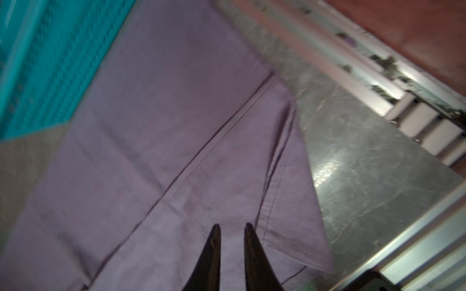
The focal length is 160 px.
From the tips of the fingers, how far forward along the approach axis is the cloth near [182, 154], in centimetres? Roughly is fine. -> Around 15 centimetres forward.
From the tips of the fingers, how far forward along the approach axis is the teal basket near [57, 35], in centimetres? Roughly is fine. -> Around 15 centimetres forward.
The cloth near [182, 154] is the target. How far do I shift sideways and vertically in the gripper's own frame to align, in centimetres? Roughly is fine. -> The sideways and vertical offset from the gripper's axis to the cloth near [182, 154] is 7 centimetres to the left and 4 centimetres down.
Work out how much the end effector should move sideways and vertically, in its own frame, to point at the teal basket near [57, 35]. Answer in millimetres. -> The sideways and vertical offset from the gripper's axis to the teal basket near [57, 35] is 191 millimetres to the left and 104 millimetres up.
